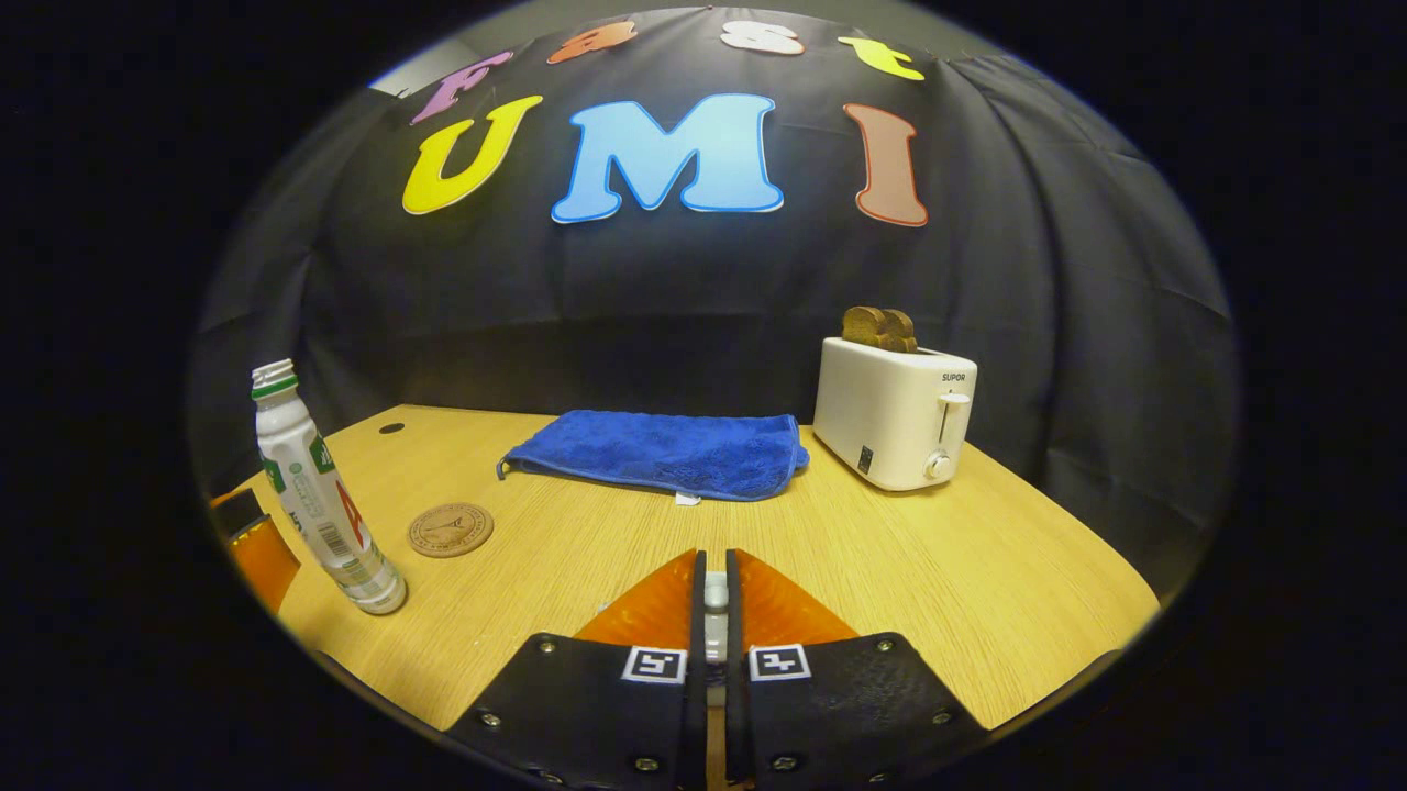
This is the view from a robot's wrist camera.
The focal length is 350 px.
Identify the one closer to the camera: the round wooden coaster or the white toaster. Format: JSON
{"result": "round wooden coaster"}

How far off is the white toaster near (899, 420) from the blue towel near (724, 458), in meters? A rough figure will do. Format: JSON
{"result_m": 0.19}

